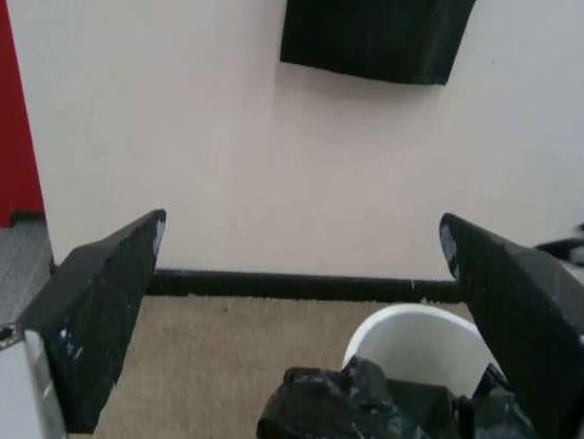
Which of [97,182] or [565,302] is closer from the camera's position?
[565,302]

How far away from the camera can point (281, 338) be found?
73.8cm

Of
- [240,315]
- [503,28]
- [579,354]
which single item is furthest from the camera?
[240,315]

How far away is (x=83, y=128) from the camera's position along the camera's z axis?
1.826 ft

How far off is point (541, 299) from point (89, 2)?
57.8cm

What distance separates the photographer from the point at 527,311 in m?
0.093

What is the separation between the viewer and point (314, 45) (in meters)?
0.530

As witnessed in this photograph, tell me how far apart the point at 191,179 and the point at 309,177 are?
0.223 m

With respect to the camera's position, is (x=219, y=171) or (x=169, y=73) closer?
(x=169, y=73)

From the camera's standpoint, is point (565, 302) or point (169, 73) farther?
point (169, 73)

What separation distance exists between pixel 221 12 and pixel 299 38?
11.9 cm

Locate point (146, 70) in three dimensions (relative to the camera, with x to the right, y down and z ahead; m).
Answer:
(-0.228, -0.174, 0.535)

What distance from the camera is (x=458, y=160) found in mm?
726

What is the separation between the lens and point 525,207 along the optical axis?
819 mm

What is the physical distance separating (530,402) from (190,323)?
681 mm

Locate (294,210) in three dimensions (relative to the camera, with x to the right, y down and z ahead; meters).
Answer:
(0.005, -0.014, 0.710)

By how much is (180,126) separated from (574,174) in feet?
2.742

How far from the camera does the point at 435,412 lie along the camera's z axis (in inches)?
15.05

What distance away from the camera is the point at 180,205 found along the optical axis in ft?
2.157

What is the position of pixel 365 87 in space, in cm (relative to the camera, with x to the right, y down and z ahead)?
(12.7, -17.2, 61.9)

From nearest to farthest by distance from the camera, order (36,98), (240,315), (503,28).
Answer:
(36,98) < (503,28) < (240,315)

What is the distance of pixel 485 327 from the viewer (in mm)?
108

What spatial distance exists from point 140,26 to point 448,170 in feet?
1.981
